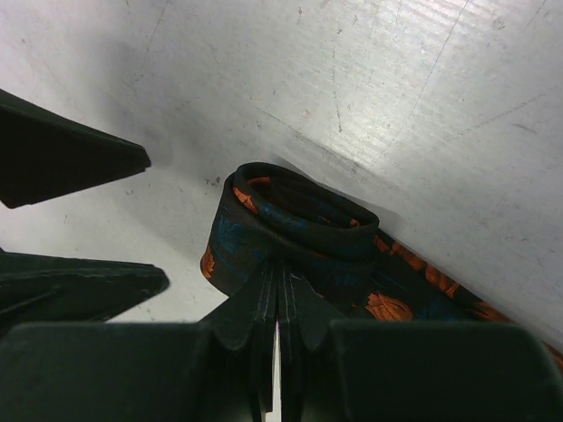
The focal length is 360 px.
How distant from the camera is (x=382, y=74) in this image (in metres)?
0.13

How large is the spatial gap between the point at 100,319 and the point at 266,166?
8.8cm

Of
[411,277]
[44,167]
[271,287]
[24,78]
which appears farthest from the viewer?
[24,78]

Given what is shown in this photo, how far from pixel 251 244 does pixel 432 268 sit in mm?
75

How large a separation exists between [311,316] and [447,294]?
0.08 metres

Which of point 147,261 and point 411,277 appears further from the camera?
point 147,261

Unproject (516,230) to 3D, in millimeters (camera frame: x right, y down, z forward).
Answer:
(84, 7, 126)

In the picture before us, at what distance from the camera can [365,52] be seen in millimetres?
131

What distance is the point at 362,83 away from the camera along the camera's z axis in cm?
13.6

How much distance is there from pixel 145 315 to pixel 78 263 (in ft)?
0.62

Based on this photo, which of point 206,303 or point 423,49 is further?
point 206,303

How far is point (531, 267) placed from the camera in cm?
12.8

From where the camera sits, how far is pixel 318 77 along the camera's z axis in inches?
5.66

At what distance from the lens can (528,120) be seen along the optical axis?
0.11 meters

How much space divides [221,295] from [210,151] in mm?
94

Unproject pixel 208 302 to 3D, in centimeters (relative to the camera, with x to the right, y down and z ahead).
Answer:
(-4.8, 6.0, 23.7)

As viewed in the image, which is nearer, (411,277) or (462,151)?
(462,151)

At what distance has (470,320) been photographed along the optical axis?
14.1 centimetres

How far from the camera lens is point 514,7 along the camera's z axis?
10.5 centimetres

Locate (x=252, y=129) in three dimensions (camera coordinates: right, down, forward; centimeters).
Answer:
(-1.4, -3.9, 17.0)

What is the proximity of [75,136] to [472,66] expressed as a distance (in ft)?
0.55

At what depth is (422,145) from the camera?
133mm

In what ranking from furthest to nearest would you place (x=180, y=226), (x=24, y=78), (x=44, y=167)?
(x=24, y=78) → (x=180, y=226) → (x=44, y=167)
